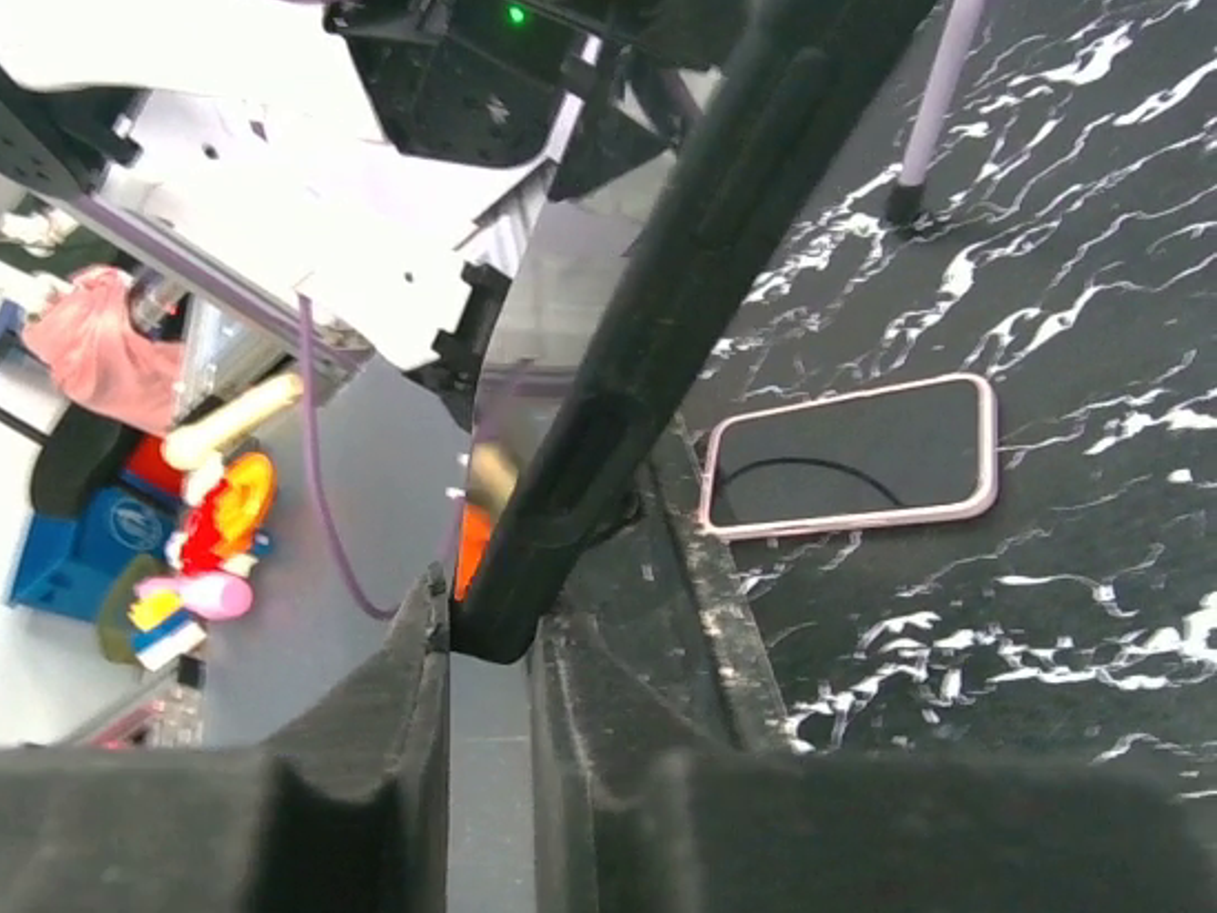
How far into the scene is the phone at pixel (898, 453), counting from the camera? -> Close to 44.1 cm.
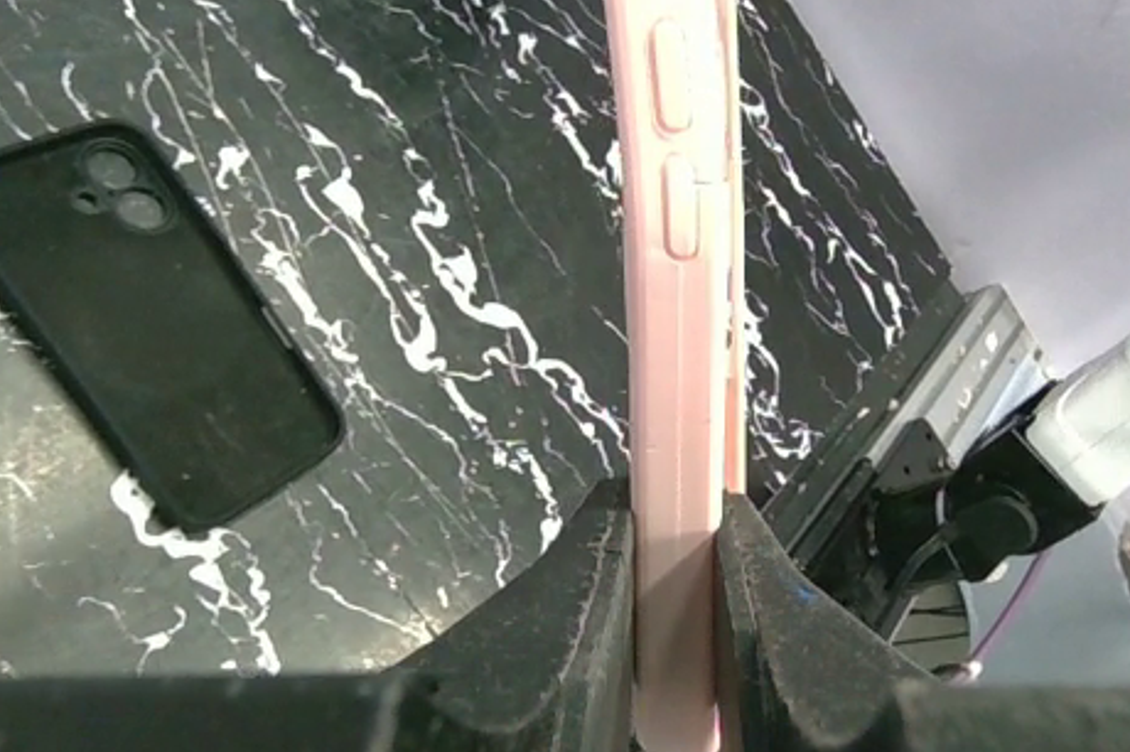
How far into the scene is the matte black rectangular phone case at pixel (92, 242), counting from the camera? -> Close to 34.8 cm.
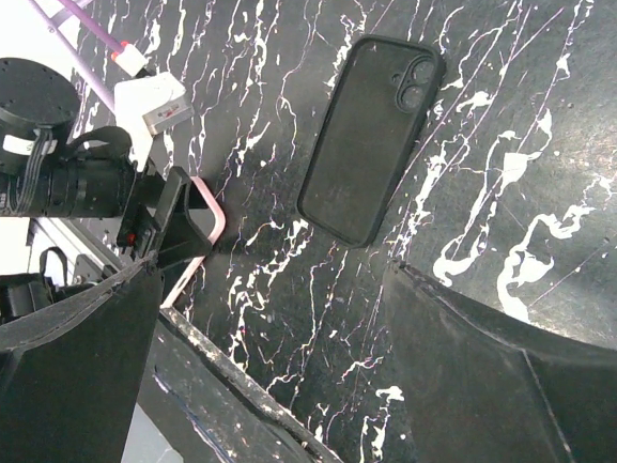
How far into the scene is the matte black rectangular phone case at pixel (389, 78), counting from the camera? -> Close to 30.4 cm.
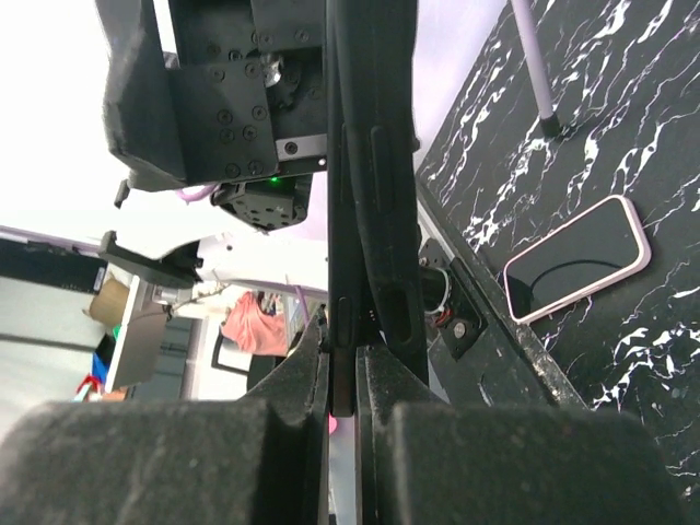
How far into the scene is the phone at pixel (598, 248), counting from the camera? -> Close to 38.8 cm.
